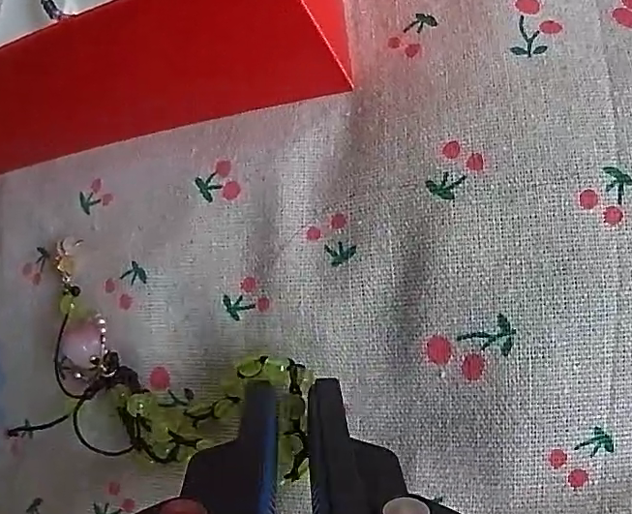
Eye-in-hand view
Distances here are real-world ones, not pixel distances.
How far are pixel (319, 327) and pixel (202, 54) from each other?

6.5 cm

Depth difference? pixel (50, 248) vs. pixel (278, 189).

2.2 cm

Which has more distance from the camera: pixel (48, 320) or pixel (517, 268)?

Pixel (48, 320)

How much distance lies between pixel (48, 320) and pixel (278, 189), point to point?

7.8 cm

